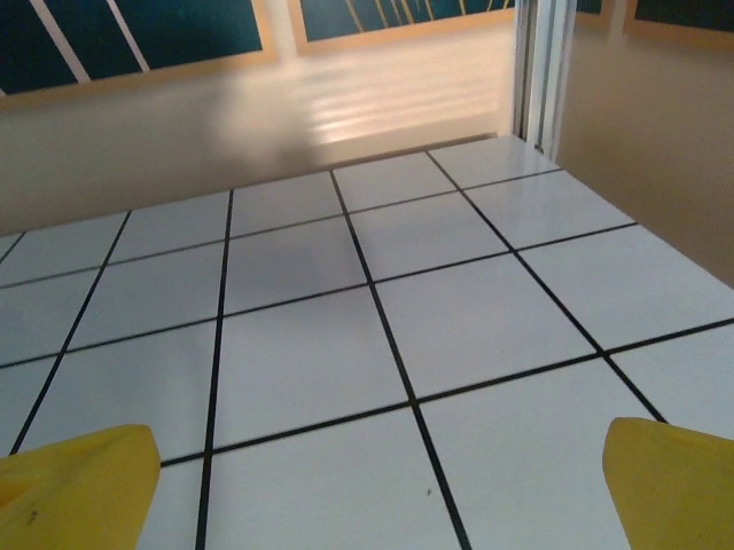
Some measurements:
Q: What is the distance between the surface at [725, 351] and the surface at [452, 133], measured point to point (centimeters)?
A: About 36 centimeters
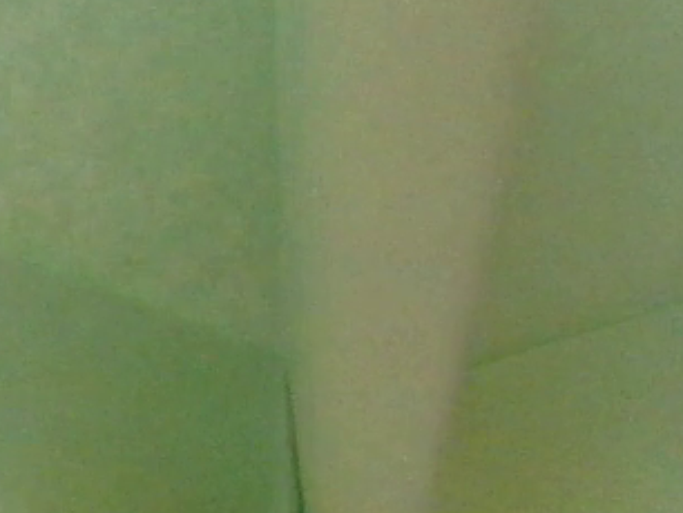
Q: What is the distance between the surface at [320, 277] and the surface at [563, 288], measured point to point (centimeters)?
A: About 2 centimeters
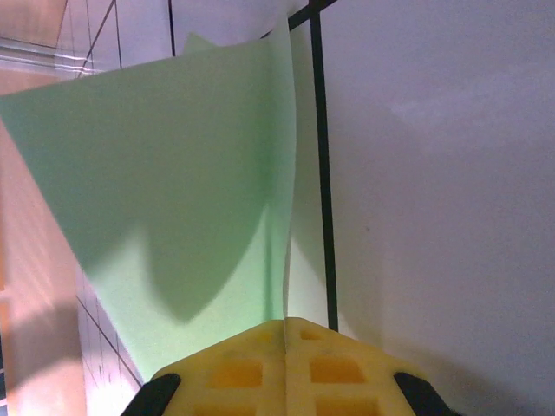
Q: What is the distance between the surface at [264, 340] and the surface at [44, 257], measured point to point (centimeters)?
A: About 69 centimeters
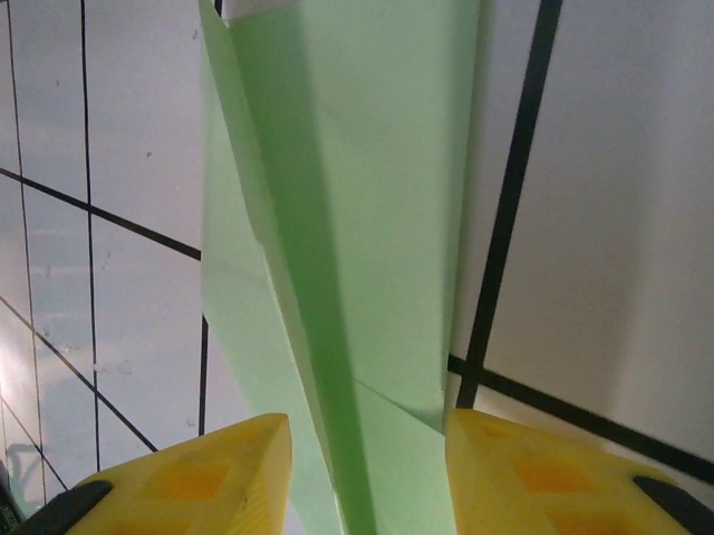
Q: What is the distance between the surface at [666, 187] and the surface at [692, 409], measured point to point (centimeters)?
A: About 4 centimeters
